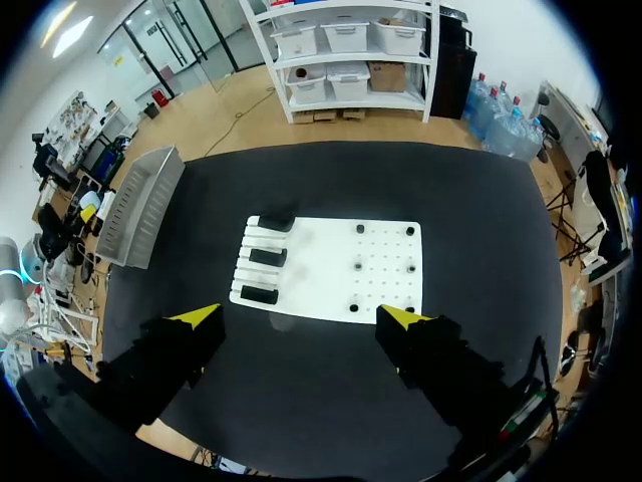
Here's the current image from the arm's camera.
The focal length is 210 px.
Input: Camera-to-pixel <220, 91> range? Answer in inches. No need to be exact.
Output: about 92 inches
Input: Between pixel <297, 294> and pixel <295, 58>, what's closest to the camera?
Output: pixel <297, 294>
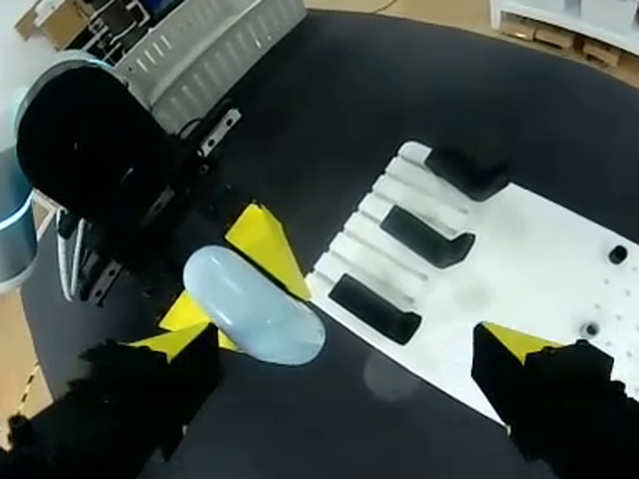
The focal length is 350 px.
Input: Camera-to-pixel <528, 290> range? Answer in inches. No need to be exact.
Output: about 8 inches
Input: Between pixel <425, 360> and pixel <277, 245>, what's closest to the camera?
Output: pixel <277, 245>
